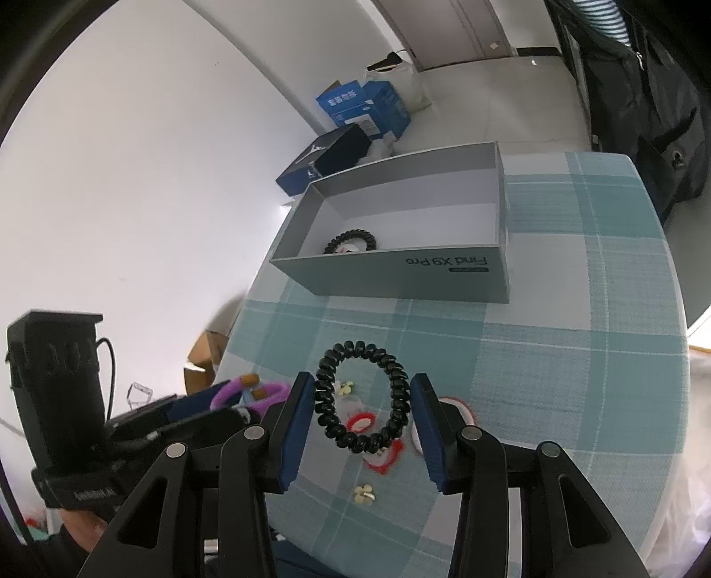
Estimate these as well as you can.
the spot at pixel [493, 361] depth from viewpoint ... 16 cm
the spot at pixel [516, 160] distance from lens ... 21 cm
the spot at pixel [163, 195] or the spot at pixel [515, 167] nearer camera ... The spot at pixel [515, 167]
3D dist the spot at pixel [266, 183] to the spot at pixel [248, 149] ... 17 cm
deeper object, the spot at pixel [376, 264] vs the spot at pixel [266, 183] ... The spot at pixel [266, 183]
